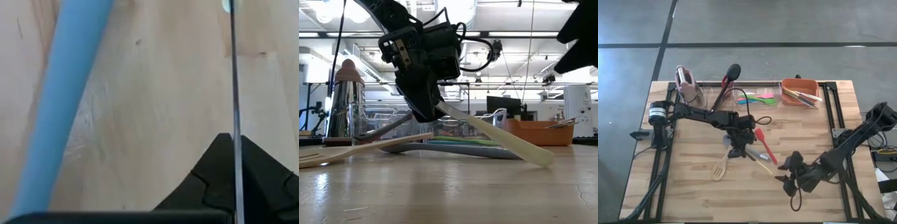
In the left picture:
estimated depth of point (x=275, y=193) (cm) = 6.3
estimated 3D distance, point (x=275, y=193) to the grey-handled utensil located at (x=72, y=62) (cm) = 9.6
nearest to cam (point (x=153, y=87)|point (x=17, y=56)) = point (x=17, y=56)
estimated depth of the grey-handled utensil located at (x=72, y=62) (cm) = 13.1
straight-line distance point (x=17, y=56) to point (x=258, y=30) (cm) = 13.9
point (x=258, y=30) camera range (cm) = 19.1
